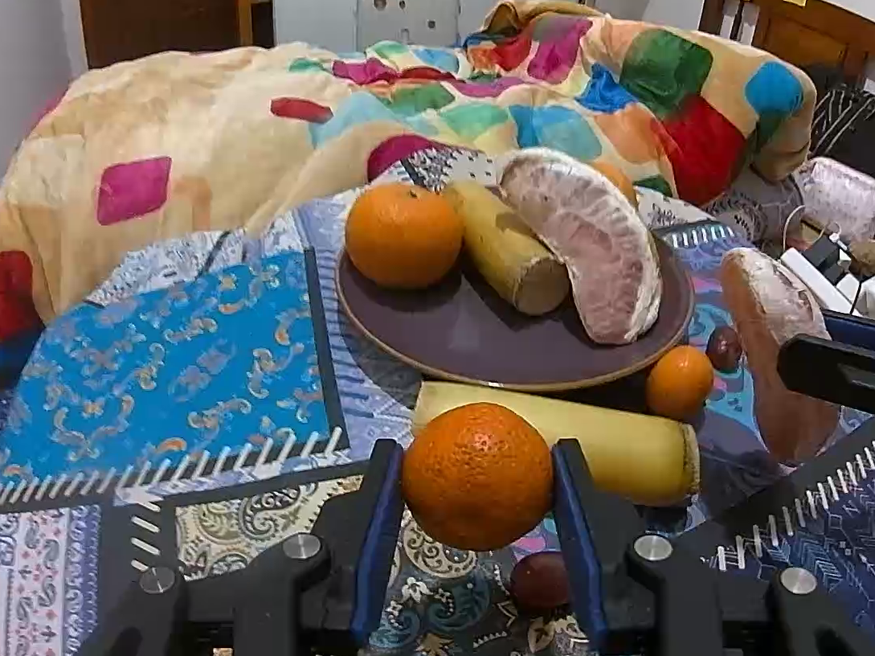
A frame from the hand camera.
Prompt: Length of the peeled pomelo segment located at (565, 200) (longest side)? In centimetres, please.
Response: 10.8 cm.

